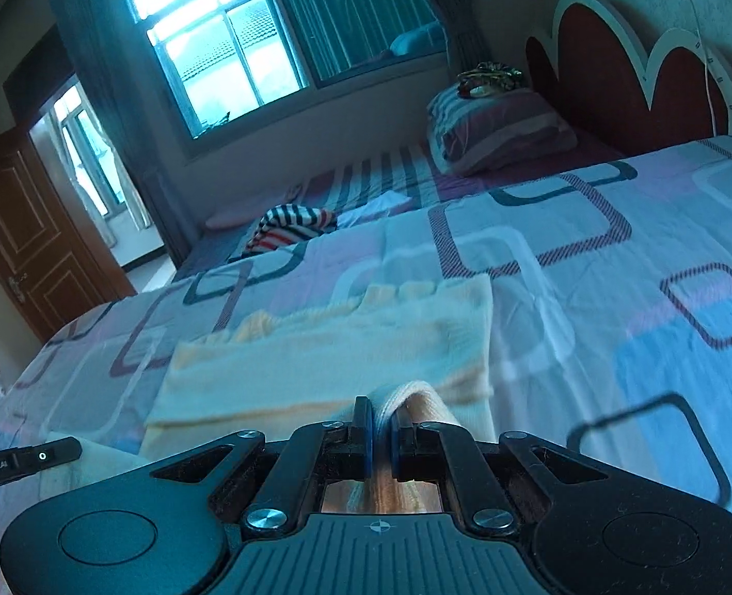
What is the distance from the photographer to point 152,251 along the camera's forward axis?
12.537 feet

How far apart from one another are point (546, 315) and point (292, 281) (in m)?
0.365

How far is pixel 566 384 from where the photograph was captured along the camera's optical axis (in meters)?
0.274

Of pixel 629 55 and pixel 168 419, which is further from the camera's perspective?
pixel 629 55

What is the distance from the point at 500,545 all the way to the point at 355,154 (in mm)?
2147

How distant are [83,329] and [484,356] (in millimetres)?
906

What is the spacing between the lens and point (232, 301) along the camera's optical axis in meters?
0.590

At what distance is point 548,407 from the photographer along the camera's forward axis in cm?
26.5

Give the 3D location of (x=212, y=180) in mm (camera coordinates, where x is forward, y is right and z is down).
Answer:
(2110, -921, -705)

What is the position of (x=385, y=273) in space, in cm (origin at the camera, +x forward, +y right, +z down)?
(49.7, 2.5, -3.1)

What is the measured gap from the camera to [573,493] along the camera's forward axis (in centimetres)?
5.7

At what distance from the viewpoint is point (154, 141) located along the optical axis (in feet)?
6.445

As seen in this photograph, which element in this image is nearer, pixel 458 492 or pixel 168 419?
pixel 458 492

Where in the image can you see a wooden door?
[30,236]

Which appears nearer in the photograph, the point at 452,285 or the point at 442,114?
the point at 452,285

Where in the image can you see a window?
(257, 56)

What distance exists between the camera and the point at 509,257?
0.434 metres

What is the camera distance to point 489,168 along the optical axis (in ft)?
4.360

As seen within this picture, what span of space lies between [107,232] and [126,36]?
281.7 centimetres
